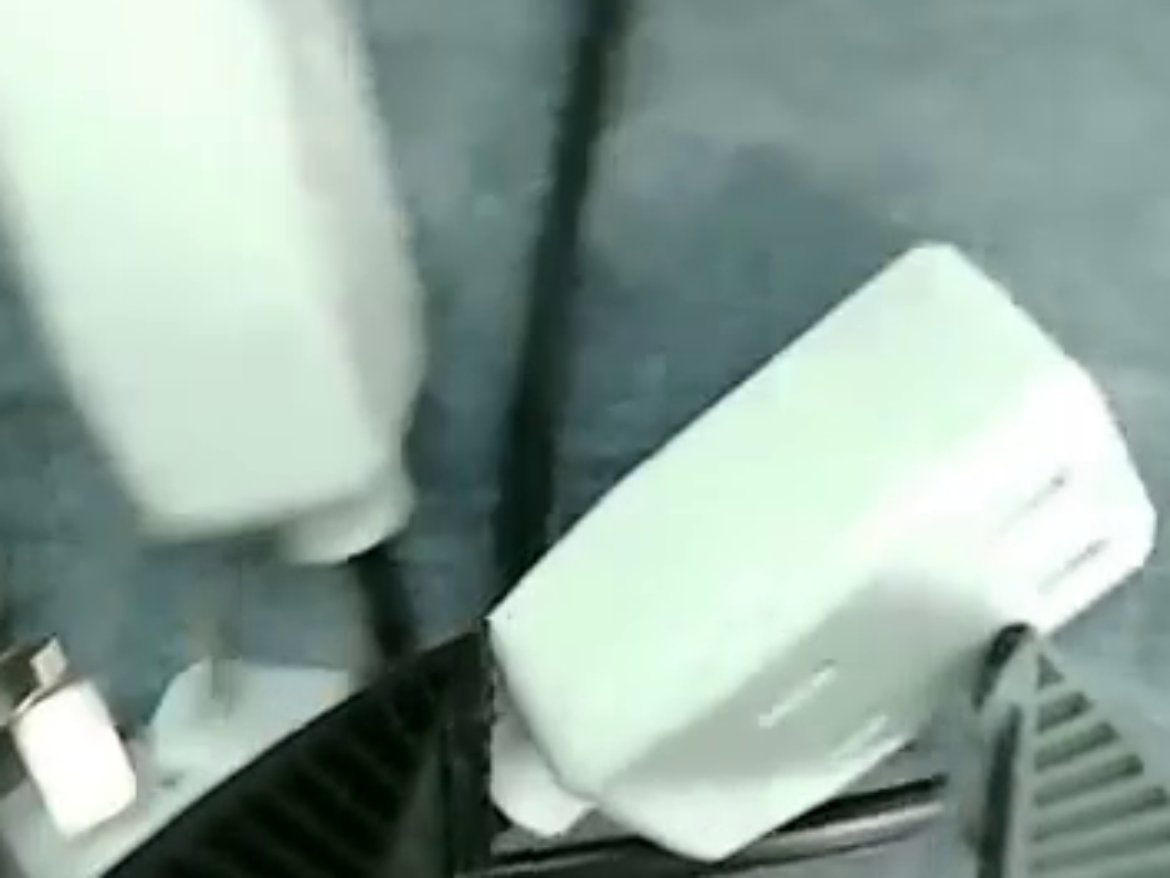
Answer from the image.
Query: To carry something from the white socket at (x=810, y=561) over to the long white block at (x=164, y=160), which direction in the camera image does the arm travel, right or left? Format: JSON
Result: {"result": "left"}
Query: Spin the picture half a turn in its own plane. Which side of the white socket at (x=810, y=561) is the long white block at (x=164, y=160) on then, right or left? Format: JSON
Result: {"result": "right"}
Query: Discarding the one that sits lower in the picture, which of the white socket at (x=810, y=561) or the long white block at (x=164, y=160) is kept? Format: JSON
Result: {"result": "the long white block"}
